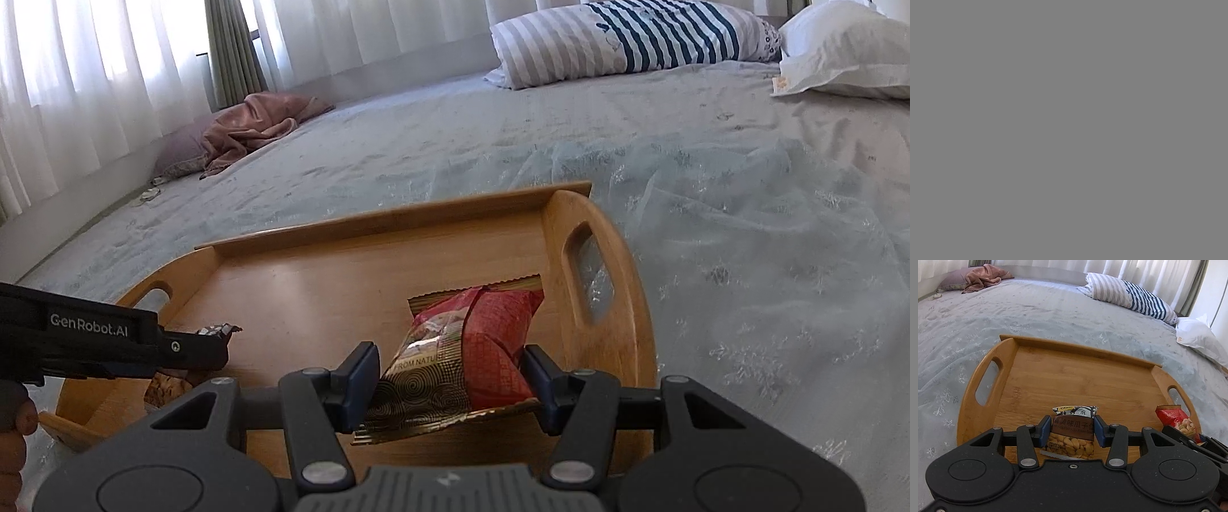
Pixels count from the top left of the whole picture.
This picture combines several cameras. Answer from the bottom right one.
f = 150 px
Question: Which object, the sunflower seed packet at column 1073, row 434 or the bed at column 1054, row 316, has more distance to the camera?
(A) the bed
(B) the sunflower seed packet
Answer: A

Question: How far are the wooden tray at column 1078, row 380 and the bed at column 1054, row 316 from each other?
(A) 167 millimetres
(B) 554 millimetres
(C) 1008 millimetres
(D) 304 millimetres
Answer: D

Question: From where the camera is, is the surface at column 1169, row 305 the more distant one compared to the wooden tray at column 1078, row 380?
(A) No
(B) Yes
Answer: B

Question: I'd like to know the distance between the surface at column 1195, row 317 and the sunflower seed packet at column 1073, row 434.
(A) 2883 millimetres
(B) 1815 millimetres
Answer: B

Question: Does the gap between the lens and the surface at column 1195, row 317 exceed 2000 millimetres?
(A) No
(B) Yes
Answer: A

